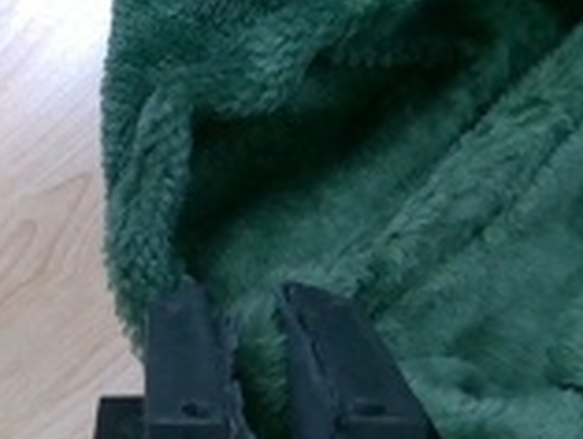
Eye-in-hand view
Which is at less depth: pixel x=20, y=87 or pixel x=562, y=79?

pixel x=562, y=79

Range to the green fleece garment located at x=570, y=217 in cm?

13

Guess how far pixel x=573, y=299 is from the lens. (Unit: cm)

13

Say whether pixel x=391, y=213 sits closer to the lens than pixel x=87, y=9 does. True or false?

True

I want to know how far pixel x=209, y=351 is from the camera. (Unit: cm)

9

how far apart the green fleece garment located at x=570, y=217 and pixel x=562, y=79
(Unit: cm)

2

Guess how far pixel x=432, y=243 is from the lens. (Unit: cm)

11

